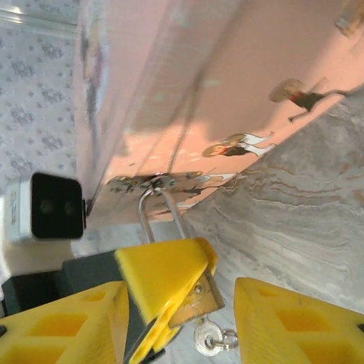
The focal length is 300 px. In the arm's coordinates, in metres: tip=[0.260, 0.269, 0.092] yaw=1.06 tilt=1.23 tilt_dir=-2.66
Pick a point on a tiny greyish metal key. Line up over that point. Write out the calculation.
Tiny greyish metal key: at (208, 338)
Going straight down, the gripper lands at: (347, 271)
Gap right in the picture ≈ -0.019 m
Gap up in the picture ≈ -0.025 m
Picture right, in the arm's axes = (cos(yaw), sin(yaw)) = (cos(1.06), sin(1.06)) = (0.489, 0.872)
Picture up, in the arm's axes = (-sin(yaw), cos(yaw)) = (-0.872, 0.489)
Move = gap right * picture right + gap up * picture up = -0.019 * (0.489, 0.872) + (-0.025) * (-0.872, 0.489) = (0.013, -0.029) m
Target = tip + move = (0.260, 0.269) + (0.013, -0.029) = (0.273, 0.240) m
Length of the move = sqrt(0.013^2 + (-0.029)^2) = 0.032 m
Lined up before moving (within 0.02 m)? 0.032 >= 0.02, so no
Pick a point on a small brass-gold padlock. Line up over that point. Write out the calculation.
Small brass-gold padlock: at (196, 299)
Going straight down, the gripper lands at: (347, 271)
Gap right in the picture ≈ -0.036 m
Gap up in the picture ≈ -0.015 m
Picture right, in the arm's axes = (cos(yaw), sin(yaw)) = (cos(1.06), sin(1.06)) = (0.489, 0.872)
Picture up, in the arm's axes = (-sin(yaw), cos(yaw)) = (-0.872, 0.489)
Move = gap right * picture right + gap up * picture up = -0.036 * (0.489, 0.872) + (-0.015) * (-0.872, 0.489) = (-0.005, -0.039) m
Target = tip + move = (0.260, 0.269) + (-0.005, -0.039) = (0.255, 0.230) m
Length of the move = sqrt((-0.005)^2 + (-0.039)^2) = 0.039 m
Lined up before moving (within 0.02 m)? 0.039 >= 0.02, so no
